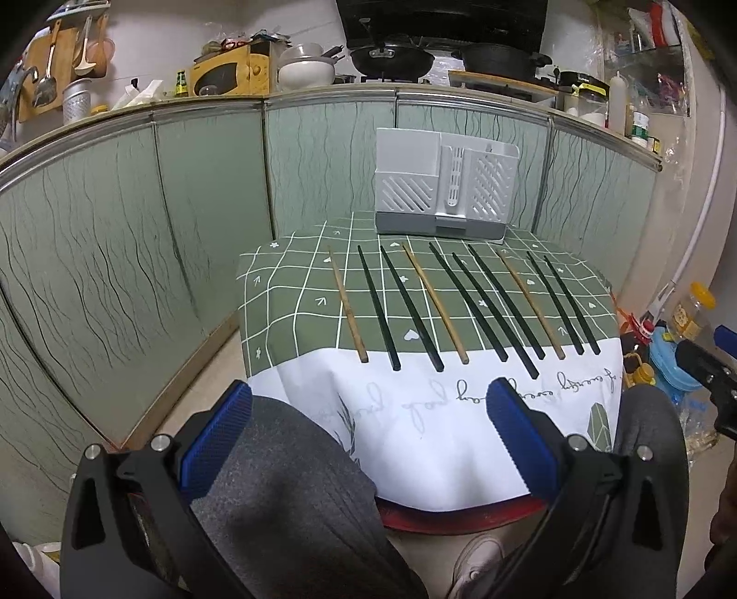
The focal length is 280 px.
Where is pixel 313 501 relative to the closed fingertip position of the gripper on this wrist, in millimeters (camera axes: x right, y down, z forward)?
(-34, 88, 14)

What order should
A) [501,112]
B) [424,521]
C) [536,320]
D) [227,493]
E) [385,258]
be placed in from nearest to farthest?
[227,493] → [424,521] → [536,320] → [385,258] → [501,112]

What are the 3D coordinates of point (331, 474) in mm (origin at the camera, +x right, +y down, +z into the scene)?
(-26, 121, 176)

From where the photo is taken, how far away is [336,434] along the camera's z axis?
9.35 inches

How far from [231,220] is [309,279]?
1.973 ft

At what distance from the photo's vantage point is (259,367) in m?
0.313

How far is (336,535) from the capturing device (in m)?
0.132

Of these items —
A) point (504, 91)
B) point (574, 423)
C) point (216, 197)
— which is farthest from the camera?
point (504, 91)

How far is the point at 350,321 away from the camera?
29.3 cm

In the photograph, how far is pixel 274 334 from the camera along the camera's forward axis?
303 millimetres

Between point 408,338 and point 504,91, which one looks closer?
point 408,338

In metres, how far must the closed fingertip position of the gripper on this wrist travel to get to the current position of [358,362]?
0.120

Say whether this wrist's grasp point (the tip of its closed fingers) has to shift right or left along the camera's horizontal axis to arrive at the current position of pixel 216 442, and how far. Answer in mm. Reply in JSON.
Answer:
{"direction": "left", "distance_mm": 50}

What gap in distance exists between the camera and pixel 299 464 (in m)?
0.161

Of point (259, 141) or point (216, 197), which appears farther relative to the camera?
point (259, 141)

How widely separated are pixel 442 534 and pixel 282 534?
220mm

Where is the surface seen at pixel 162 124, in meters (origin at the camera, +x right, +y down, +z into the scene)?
(-0.477, -0.421, 0.421)

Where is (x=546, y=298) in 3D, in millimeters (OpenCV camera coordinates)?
(248, -10, 336)

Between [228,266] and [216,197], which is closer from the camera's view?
[216,197]

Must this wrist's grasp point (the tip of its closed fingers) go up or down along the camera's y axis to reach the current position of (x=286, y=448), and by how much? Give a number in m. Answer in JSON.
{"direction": "down", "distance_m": 0.060}

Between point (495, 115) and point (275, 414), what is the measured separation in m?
0.843

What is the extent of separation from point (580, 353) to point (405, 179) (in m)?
0.360

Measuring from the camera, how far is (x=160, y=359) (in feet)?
1.919

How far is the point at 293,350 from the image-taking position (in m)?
0.280

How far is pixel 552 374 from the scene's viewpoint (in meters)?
0.234

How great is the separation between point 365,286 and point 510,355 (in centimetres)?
18.9

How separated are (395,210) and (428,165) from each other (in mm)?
97
